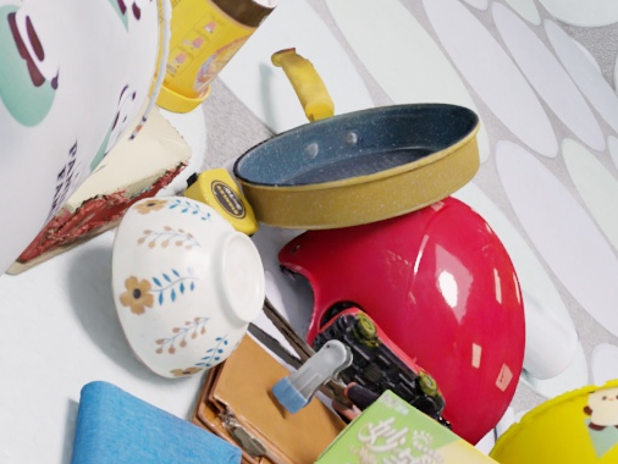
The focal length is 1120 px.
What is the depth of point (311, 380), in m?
0.71
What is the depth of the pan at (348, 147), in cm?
95.4
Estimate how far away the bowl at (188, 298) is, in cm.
69.2
